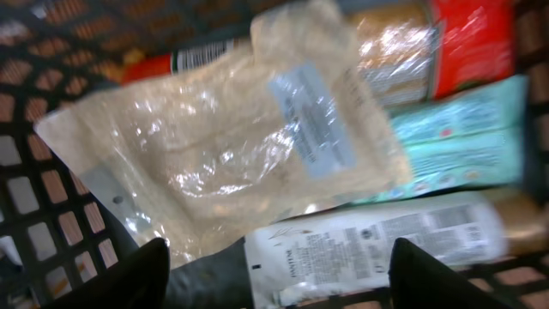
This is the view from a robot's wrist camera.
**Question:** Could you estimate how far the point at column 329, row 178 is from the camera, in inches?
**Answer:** 7.4 inches

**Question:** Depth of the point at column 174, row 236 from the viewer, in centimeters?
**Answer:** 22.5 centimeters

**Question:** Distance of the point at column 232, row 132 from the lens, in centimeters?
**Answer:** 19.8 centimeters

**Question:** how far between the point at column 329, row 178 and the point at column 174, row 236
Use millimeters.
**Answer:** 133 millimeters

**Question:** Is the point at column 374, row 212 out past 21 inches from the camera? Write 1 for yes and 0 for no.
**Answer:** 0

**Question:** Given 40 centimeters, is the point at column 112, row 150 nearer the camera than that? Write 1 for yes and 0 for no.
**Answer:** 1

